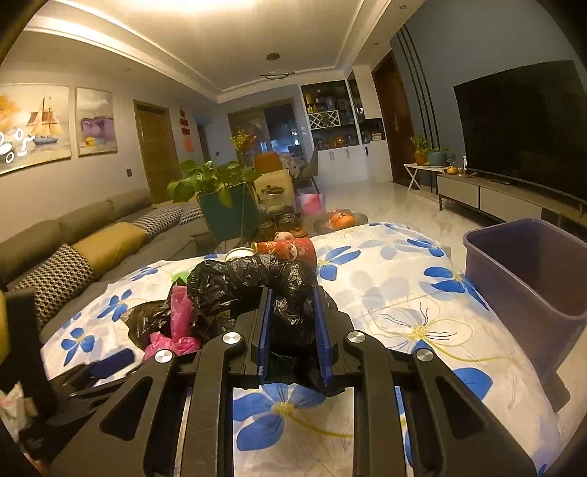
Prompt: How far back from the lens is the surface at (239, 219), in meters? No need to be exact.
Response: ~0.65 m

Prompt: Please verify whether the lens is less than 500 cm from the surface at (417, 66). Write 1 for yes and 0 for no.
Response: 1

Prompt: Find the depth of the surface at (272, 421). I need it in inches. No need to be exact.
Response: ~5 in

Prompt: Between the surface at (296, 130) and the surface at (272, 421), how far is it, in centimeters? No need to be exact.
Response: ~517 cm

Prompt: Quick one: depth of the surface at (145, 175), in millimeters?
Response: ~2343 mm

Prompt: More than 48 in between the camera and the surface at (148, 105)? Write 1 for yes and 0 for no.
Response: 1

